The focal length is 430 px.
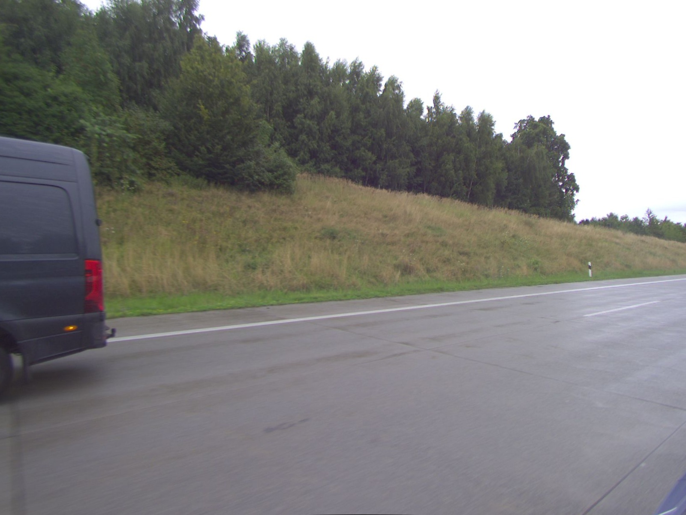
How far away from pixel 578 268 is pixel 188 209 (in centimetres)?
2844

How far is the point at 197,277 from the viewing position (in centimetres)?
1507

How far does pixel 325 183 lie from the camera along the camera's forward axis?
3233 centimetres

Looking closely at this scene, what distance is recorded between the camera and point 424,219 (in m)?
31.3

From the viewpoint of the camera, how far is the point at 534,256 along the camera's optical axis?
31.2 m

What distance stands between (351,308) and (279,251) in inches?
299

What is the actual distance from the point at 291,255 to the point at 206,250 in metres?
3.76

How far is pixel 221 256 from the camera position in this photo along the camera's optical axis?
16419 millimetres

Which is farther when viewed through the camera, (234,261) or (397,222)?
(397,222)

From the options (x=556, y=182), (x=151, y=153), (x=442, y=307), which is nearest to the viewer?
(x=442, y=307)

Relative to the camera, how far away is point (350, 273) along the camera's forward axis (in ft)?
64.0

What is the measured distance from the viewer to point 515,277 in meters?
21.9

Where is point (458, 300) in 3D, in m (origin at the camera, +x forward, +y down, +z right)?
(13.64, 1.35, 3.73)

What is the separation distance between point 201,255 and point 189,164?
395 inches

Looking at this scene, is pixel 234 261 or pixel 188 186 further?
pixel 188 186

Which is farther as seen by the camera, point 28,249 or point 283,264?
point 283,264

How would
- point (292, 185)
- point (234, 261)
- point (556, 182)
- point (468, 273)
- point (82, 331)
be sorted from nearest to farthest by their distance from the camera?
point (82, 331) → point (234, 261) → point (468, 273) → point (292, 185) → point (556, 182)

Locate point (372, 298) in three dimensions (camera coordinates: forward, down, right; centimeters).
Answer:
(1423, 134, 100)

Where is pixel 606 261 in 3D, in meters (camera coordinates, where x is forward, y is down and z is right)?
(37.58, 0.38, 23.98)

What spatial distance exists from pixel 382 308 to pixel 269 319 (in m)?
3.42

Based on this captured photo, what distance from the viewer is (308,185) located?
30906 mm

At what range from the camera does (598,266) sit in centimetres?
3382

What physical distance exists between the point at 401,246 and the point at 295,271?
7.59 meters
